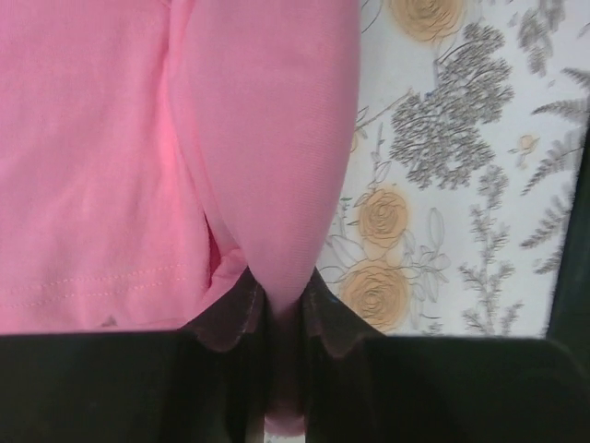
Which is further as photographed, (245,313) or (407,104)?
(407,104)

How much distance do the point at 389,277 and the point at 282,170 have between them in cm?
9.9

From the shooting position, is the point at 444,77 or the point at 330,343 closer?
the point at 330,343

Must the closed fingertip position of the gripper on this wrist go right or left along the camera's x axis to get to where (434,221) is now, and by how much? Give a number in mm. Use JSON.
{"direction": "right", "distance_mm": 77}

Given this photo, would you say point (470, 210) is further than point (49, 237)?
Yes

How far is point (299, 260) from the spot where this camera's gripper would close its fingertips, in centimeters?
3.9

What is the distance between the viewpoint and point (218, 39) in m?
0.125

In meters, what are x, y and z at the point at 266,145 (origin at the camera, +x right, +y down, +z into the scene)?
(-0.007, -0.025, 0.115)

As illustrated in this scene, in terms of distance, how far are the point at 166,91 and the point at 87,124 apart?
0.111ft

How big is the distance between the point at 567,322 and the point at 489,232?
0.084 metres

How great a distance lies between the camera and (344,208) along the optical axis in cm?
17.3

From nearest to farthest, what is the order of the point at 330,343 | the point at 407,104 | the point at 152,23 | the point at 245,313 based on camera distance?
the point at 330,343 < the point at 245,313 < the point at 152,23 < the point at 407,104

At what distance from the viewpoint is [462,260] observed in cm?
19.2

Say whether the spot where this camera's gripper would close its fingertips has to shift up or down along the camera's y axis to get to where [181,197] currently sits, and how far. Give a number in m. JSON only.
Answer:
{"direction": "up", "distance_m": 0.029}

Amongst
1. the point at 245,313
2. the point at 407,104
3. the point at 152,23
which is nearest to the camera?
the point at 245,313

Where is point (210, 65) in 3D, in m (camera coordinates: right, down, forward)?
(-0.027, -0.056, 0.127)

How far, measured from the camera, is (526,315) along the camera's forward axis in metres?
0.206

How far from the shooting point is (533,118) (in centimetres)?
19.0

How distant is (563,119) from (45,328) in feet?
0.894

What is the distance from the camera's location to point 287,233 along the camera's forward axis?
0.111 meters

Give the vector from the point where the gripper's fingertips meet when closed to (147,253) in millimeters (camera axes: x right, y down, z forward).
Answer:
(-57, -6, 2)

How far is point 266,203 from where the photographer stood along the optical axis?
11.4 cm

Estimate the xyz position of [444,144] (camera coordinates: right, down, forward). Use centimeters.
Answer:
(7.9, -4.0, 18.0)

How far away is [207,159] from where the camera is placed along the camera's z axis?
5.15 inches

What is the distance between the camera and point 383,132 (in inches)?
6.78

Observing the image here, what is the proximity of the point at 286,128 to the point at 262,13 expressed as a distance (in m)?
0.040

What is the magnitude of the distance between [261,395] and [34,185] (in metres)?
0.120
